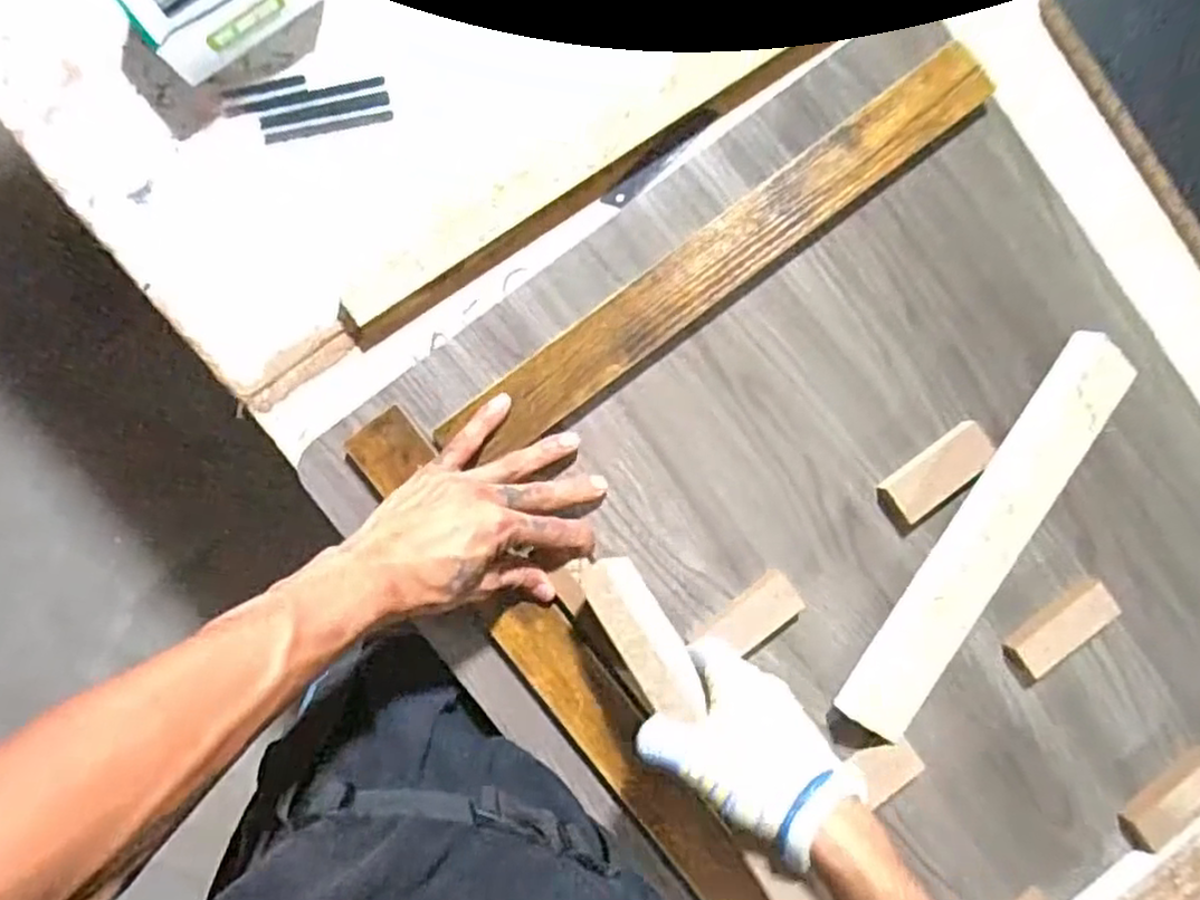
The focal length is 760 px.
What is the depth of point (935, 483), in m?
0.53
